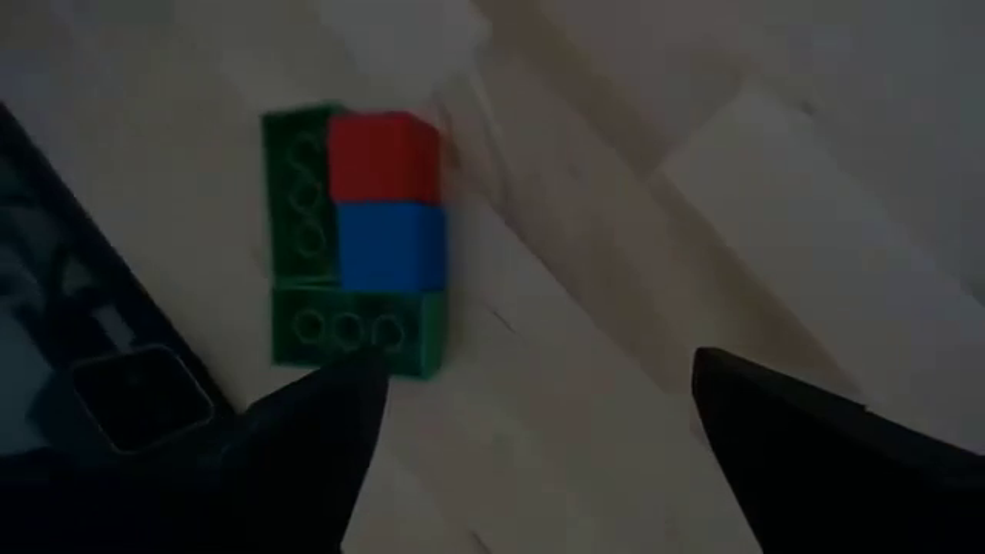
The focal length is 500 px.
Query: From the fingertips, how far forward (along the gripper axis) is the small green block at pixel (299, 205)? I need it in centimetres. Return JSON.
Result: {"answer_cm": 8.2}
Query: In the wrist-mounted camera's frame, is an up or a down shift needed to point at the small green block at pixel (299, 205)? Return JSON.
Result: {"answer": "up"}
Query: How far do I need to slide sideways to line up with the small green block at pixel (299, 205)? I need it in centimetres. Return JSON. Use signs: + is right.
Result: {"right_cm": -8.2}
